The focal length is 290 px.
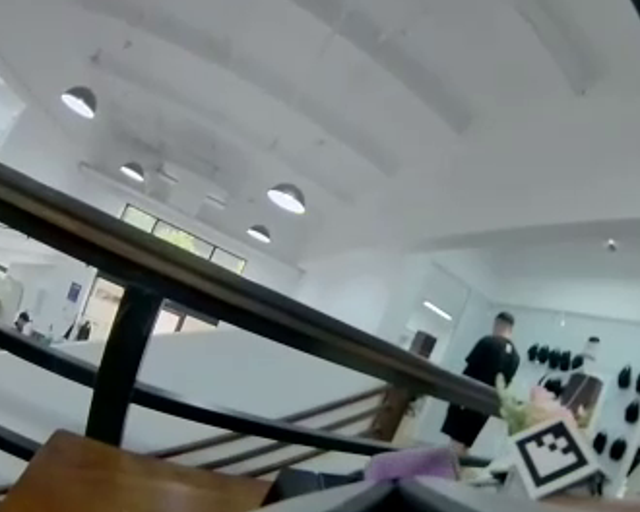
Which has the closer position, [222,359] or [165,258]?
[165,258]

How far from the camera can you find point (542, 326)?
3709 mm

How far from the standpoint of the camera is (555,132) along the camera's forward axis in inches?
89.22

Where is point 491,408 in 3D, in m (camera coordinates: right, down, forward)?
(0.530, 0.459, 0.722)

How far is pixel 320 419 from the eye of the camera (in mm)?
2192

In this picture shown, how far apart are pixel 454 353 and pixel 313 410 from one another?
329.6cm

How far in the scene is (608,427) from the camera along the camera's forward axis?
209.9cm

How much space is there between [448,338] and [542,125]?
11.607ft

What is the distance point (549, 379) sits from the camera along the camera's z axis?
10.294 ft

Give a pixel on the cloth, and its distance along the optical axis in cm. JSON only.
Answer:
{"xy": [416, 466], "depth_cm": 26.5}

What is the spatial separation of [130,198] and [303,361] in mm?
6173

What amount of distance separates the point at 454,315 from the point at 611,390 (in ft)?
9.11

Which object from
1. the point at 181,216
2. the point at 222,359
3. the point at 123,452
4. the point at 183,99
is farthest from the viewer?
the point at 181,216

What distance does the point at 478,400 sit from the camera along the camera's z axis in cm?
69.2

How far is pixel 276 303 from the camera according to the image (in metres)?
0.53

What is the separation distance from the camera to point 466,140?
360.4 centimetres

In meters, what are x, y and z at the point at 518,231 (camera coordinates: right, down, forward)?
(1.591, -0.278, 2.103)

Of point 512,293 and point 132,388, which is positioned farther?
point 512,293
